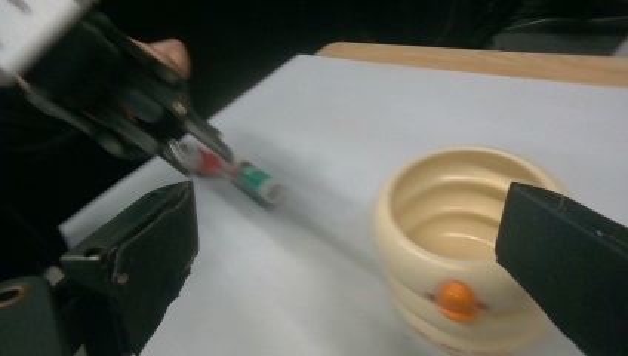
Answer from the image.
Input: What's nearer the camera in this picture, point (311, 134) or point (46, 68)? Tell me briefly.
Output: The nearer one is point (46, 68).
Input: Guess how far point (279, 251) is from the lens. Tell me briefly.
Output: Roughly 31 cm.
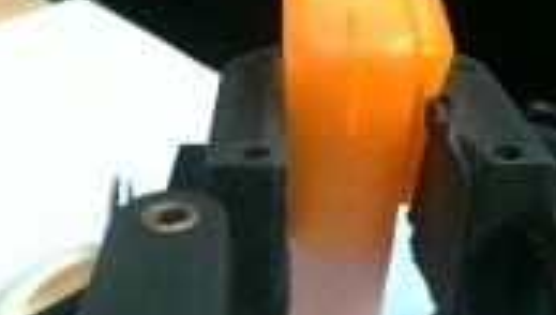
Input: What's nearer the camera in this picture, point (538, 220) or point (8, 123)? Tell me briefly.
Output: The nearer one is point (538, 220).
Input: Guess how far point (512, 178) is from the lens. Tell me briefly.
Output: Roughly 7 cm.
